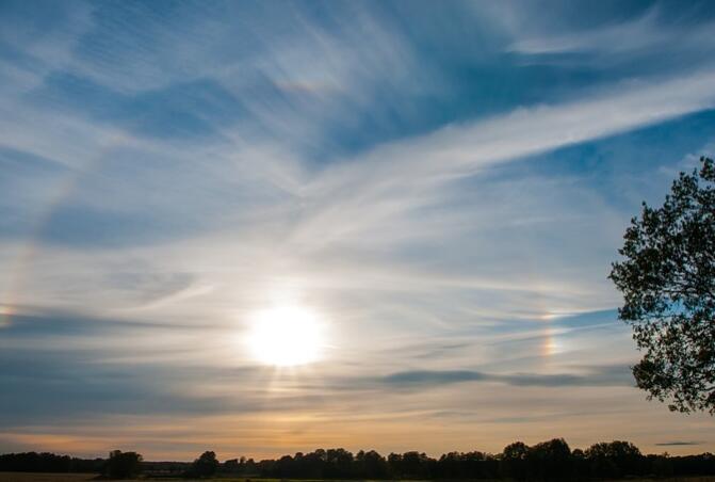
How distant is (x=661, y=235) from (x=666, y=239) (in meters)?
0.37

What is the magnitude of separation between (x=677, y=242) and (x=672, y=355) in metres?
6.36

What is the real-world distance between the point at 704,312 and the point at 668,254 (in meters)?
3.71

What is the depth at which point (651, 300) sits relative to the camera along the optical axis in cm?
3506

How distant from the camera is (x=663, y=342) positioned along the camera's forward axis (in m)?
34.5

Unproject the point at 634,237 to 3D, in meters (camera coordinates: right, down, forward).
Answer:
(16.14, -0.22, 35.28)

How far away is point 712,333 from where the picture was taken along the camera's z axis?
32906mm

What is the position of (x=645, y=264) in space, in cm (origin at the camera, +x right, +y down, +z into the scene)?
(1654, 138, 3481)

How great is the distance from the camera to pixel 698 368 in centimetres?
3331

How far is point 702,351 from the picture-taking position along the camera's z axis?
32969 millimetres

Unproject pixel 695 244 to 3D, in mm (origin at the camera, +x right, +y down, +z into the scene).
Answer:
(18525, 205, 33219)

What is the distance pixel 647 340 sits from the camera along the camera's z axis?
35031 mm

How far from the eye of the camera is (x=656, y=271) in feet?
114

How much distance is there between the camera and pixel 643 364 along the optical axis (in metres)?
35.0

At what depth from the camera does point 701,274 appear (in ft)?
109
